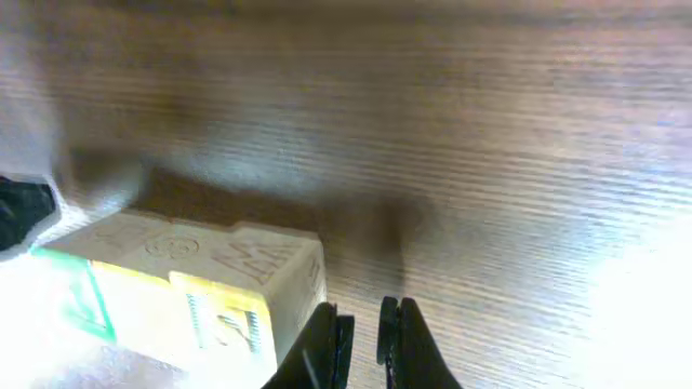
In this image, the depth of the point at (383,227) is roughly 0.101 m.
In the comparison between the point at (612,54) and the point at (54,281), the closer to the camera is the point at (612,54).
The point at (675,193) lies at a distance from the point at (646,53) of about 0.030 m.
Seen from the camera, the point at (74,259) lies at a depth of 0.108 m.
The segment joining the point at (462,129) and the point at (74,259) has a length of 0.120 m.
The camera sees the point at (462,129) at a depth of 0.084 m.
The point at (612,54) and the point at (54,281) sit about 0.166 m from each other.
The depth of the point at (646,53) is 0.067 m.
